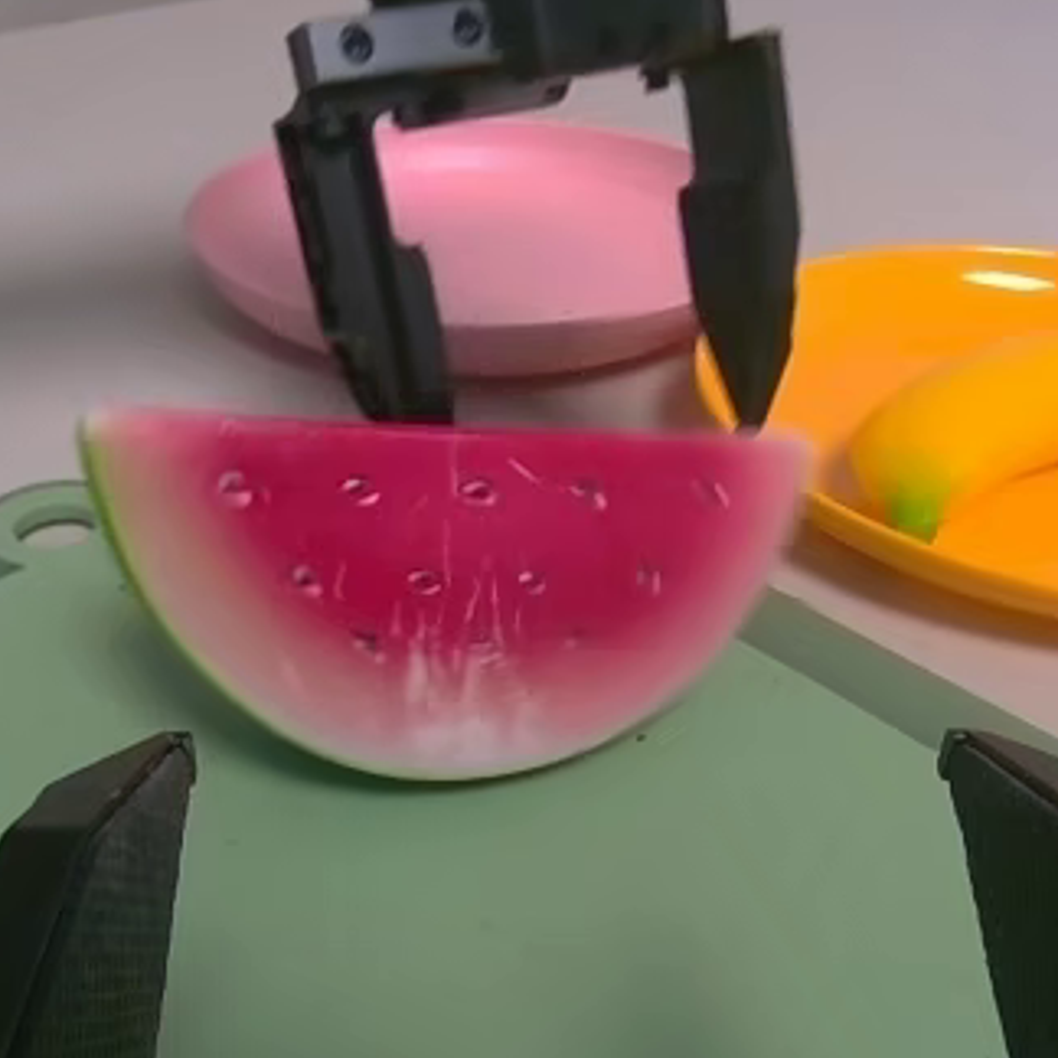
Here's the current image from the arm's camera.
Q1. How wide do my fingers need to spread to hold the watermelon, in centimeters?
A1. Close to 6.2 centimetres.

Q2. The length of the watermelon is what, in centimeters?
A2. 11.0 centimetres.

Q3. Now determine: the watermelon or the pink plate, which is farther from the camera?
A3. The pink plate, by depth.

